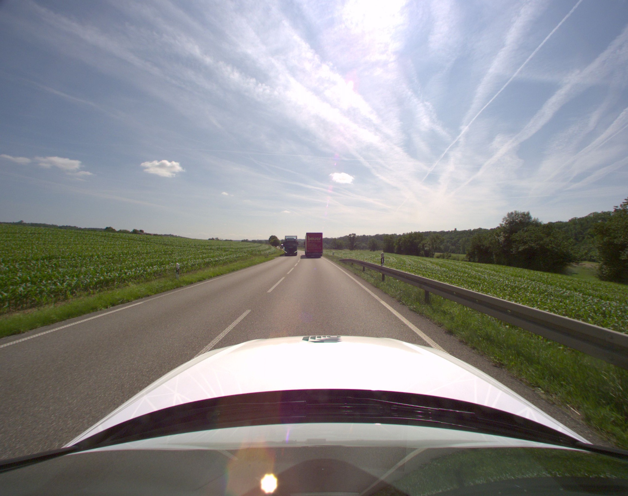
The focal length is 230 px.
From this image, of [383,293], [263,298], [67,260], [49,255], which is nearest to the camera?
[263,298]

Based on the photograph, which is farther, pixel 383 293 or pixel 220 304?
pixel 383 293

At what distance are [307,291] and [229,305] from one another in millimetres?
2764

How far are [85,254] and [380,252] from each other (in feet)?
81.0

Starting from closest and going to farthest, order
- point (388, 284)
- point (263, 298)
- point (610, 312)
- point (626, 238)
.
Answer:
point (263, 298)
point (388, 284)
point (610, 312)
point (626, 238)

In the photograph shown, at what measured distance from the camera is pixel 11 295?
335 inches

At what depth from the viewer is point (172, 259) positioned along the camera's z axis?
69.4 ft

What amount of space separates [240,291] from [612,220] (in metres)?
43.4

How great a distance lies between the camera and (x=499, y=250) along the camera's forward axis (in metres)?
55.9

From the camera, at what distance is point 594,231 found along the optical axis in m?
30.0

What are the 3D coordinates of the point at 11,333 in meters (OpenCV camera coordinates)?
(-5.79, 1.62, 4.44)

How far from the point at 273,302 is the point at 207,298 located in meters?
2.29

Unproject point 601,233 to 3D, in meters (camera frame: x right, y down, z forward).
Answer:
(35.43, -1.57, 29.36)

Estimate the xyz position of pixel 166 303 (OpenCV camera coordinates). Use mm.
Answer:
(-4439, 1638, 6868)

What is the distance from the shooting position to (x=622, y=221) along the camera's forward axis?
25.0 metres

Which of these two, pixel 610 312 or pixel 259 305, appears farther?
pixel 610 312

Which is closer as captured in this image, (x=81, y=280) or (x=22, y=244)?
(x=81, y=280)

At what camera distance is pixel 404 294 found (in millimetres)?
6628

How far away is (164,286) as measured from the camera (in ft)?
29.6

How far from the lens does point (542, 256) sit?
43638 millimetres

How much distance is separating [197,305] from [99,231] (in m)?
66.4

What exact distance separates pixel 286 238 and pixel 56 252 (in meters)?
31.9

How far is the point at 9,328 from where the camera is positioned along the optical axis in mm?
4478
